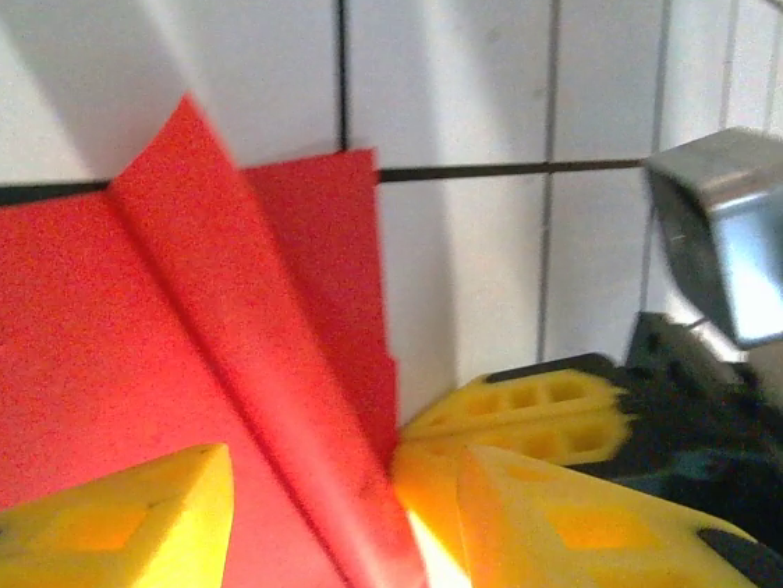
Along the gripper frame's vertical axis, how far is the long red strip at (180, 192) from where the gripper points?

Move the gripper 3.8 centimeters up.

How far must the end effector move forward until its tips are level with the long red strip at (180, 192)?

About 3.3 centimeters along the axis.

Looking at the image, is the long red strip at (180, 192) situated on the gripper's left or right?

Left, that's it.

